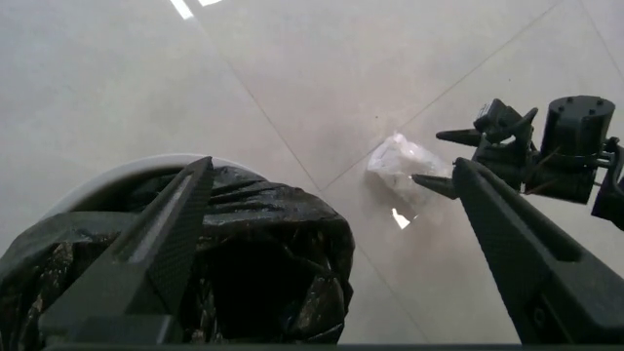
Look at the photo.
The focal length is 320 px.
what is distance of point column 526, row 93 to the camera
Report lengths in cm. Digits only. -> 67.7
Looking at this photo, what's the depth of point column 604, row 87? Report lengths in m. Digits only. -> 0.747
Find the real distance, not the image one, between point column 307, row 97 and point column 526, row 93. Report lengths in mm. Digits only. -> 493
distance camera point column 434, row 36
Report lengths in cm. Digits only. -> 61.8
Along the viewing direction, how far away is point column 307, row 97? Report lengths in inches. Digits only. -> 21.2
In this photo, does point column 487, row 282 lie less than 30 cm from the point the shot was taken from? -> No
